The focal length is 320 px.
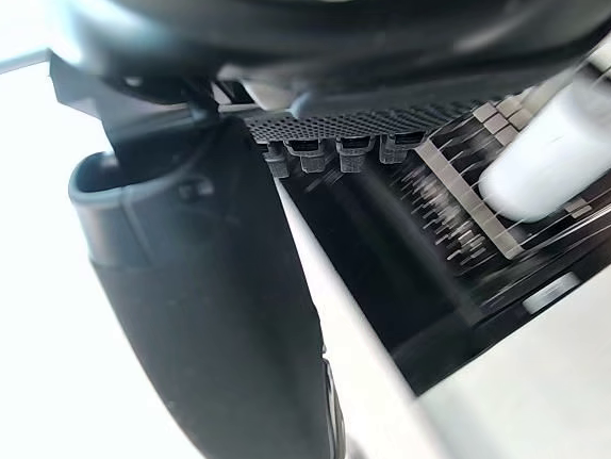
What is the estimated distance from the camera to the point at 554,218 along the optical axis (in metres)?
0.358

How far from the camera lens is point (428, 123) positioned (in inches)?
3.11

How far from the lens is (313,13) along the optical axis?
0.040m

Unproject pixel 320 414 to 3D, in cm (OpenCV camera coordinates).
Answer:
(0.4, 4.4, 7.7)

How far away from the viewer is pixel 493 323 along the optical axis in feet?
0.975

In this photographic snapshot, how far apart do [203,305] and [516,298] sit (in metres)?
0.351

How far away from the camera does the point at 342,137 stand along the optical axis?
0.106 meters

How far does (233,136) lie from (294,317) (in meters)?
0.037

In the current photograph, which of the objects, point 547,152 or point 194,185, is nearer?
point 194,185

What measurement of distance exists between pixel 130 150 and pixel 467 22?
5.1 centimetres

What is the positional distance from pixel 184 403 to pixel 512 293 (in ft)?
1.131

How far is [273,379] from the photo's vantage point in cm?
6.4

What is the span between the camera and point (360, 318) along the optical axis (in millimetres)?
254

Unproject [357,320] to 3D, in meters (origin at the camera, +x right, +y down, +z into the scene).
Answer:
(0.041, 0.072, 0.252)

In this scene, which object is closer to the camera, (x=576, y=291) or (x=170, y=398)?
(x=170, y=398)

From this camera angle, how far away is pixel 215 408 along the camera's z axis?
6.6 centimetres

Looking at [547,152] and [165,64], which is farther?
[547,152]

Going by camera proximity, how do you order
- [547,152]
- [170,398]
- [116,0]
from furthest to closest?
[547,152]
[170,398]
[116,0]

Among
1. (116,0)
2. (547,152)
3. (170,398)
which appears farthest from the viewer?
(547,152)

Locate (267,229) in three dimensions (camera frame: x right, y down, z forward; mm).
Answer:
(-7, 0, 61)

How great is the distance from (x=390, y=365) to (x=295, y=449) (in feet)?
0.616

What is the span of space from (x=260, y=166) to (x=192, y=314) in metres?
0.029

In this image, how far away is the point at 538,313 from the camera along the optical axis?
0.304m
